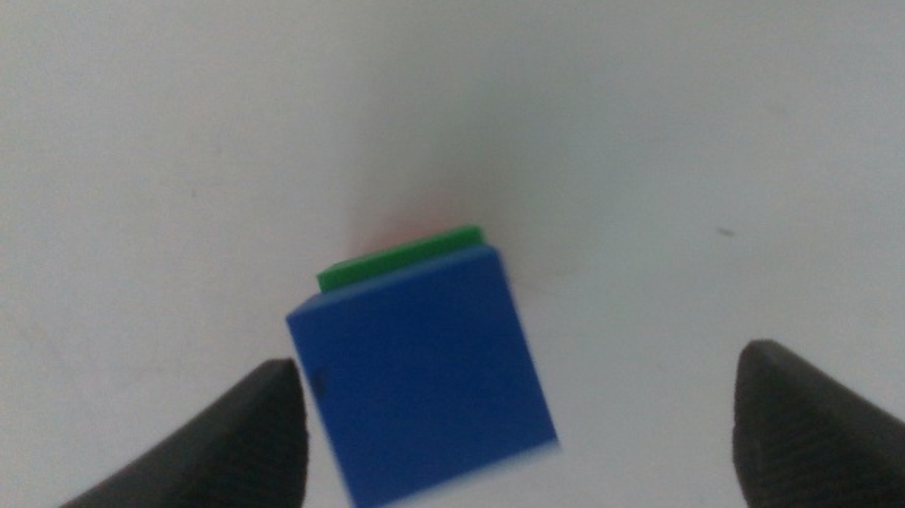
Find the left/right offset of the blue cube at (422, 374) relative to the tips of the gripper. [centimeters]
2.7 centimeters left.
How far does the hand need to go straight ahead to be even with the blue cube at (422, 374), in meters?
Approx. 0.066 meters.
